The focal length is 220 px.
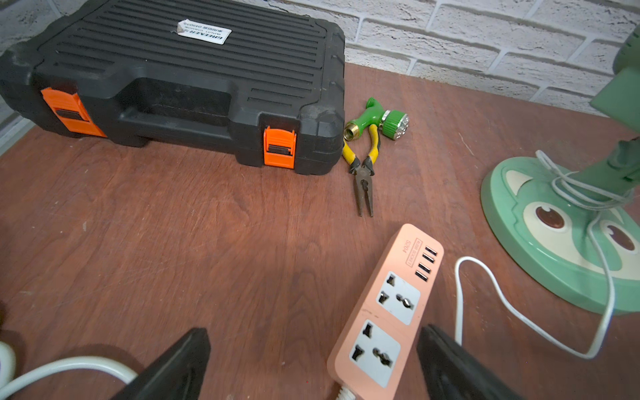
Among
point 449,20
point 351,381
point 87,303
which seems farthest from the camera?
point 449,20

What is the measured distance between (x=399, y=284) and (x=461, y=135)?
307 millimetres

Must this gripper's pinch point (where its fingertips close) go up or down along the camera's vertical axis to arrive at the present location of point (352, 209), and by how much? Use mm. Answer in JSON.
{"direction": "up", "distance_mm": 43}

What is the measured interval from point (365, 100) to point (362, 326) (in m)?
0.347

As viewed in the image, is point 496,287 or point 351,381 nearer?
point 351,381

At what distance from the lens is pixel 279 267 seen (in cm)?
23.0

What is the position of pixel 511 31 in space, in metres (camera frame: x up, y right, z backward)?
(0.308, 0.376, -0.430)

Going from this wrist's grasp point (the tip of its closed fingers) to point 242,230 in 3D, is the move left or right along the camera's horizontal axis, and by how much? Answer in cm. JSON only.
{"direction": "left", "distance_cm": 8.0}

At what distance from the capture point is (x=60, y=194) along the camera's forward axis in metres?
0.232

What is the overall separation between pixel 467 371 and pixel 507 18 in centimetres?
59.5

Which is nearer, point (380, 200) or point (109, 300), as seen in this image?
point (109, 300)

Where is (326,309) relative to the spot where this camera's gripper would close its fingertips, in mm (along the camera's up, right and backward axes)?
(-46, 10, -121)

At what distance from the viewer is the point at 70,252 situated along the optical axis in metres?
0.207

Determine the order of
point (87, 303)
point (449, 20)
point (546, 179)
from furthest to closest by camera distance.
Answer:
point (449, 20)
point (546, 179)
point (87, 303)

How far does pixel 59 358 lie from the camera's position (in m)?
0.169

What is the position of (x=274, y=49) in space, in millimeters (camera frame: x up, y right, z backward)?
(188, -54, -293)

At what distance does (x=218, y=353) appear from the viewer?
186 millimetres

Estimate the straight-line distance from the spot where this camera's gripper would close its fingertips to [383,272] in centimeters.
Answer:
13.3

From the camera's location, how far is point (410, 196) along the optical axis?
30.1 centimetres

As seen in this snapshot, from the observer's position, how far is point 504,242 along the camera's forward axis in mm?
277

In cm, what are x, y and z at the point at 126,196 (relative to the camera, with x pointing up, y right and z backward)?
(0.7, -20.6, -24.3)

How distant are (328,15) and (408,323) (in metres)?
0.509

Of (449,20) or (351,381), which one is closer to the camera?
(351,381)

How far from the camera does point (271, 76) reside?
26.6cm

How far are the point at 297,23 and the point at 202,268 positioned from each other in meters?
0.348

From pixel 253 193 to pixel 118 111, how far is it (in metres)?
0.162

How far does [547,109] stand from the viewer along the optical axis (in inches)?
19.11
